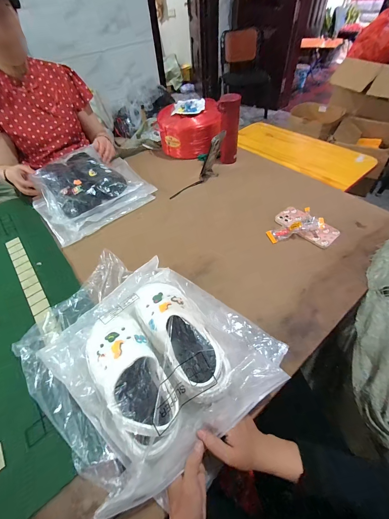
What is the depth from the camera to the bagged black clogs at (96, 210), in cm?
79.1
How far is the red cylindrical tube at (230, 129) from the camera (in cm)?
83.7
